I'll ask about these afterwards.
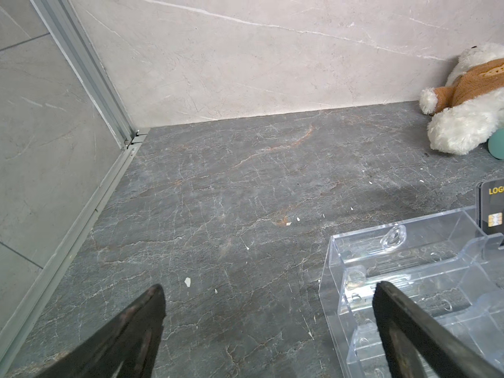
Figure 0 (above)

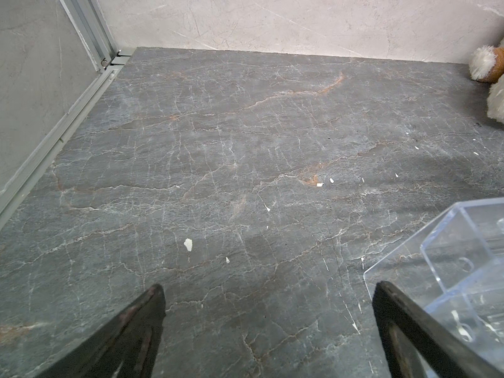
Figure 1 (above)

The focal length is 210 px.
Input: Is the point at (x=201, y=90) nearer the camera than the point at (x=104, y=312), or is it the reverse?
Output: The point at (x=104, y=312).
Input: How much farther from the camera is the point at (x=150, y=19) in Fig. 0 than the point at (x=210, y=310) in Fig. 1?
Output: 22.5 cm.
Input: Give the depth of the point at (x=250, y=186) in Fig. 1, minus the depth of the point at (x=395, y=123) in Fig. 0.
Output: -17.4 cm.
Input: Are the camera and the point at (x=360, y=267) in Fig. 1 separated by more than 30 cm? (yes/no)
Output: No.
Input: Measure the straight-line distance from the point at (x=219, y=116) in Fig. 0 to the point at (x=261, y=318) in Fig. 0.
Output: 40.6 cm.
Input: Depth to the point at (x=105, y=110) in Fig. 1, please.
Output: 27.4 cm.
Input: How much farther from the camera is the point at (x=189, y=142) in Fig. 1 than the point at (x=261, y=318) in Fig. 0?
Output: 3.5 cm.
